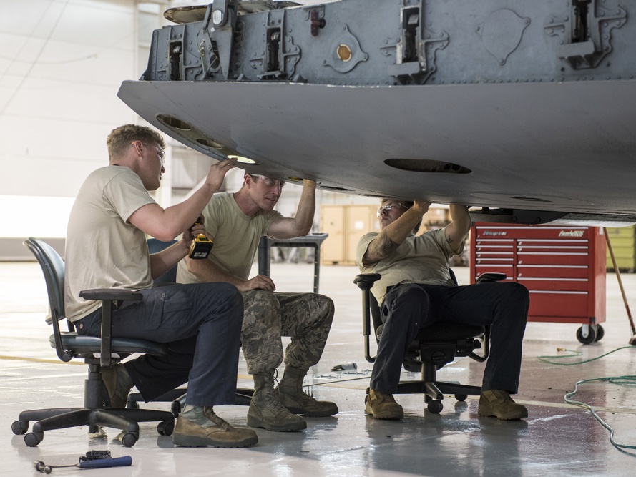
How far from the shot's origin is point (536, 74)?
7.46ft

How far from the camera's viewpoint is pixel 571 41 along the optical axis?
221cm

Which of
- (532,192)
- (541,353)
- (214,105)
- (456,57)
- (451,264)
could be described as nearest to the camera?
(456,57)

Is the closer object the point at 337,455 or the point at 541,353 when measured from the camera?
the point at 337,455

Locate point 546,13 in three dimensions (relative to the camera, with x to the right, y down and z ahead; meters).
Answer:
(0.64, -0.62, 2.26)

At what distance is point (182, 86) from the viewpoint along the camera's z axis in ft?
9.36

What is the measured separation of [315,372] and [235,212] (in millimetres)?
1827

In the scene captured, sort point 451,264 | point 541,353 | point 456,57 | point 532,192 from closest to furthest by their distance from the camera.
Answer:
point 456,57 → point 532,192 → point 541,353 → point 451,264

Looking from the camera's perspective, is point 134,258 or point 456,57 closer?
point 456,57

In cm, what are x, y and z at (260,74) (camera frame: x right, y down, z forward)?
(-20, -56, 276)

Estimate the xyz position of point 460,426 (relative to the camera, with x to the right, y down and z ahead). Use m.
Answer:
(0.63, 0.83, 3.58)

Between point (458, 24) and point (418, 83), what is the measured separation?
0.21m

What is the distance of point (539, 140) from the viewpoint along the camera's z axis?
8.43 ft

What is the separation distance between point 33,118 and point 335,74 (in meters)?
21.0

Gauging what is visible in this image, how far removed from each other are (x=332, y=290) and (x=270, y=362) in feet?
31.6

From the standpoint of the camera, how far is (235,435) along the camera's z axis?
3.07 metres

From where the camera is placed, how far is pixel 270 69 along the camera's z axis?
2753mm

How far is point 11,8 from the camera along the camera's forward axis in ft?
68.3

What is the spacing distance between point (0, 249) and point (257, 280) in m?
22.4

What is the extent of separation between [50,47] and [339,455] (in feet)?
67.6

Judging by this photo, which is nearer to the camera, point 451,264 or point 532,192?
point 532,192

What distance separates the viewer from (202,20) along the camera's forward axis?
118 inches

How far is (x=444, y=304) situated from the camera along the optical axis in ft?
12.9
